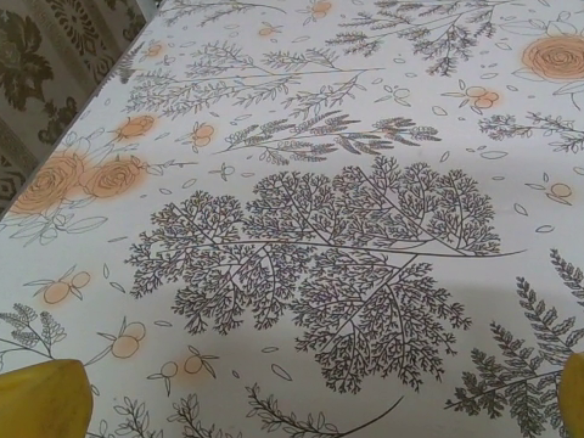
Is the floral cloth at (374, 183) less than 6cm from the gripper's fingertips?
Answer:
no
